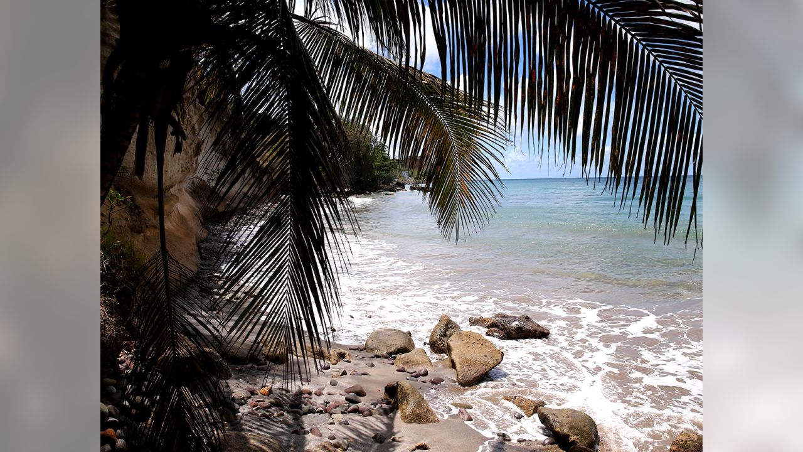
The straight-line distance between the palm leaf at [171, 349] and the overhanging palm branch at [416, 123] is 2.83m.
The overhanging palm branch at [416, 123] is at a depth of 4.59m.
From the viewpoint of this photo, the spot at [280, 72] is 2.32m away.
